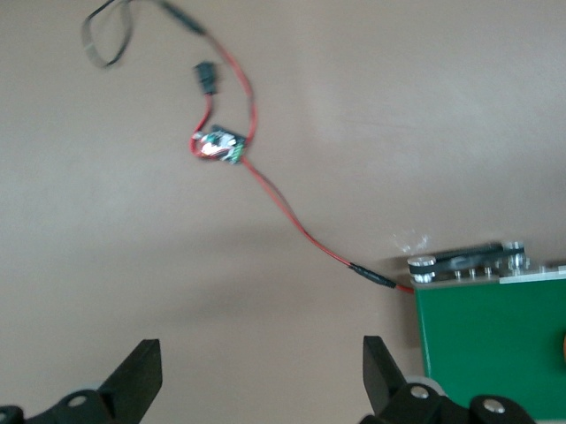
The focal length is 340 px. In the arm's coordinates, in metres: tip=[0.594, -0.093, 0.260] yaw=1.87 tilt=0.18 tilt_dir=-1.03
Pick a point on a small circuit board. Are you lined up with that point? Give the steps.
Small circuit board: pixel (223, 145)
Where the gripper would land: (314, 237)
Offset right in the picture ≈ -0.111 m
Offset up in the picture ≈ 0.116 m
Picture right, in the arm's axes = (cos(yaw), sin(yaw)) = (cos(1.87), sin(1.87)) = (-0.295, 0.956)
Picture up, in the arm's axes = (-sin(yaw), cos(yaw)) = (-0.956, -0.295)
Move = offset right * picture right + offset up * picture up = -0.111 * (-0.295, 0.956) + 0.116 * (-0.956, -0.295) = (-0.078, -0.140) m
Target = tip + move = (0.594, -0.093) + (-0.078, -0.140) = (0.516, -0.233) m
Length of the move = sqrt((-0.078)^2 + (-0.140)^2) = 0.160 m
Lined up (within 0.02 m)? 0.160 >= 0.02, so no
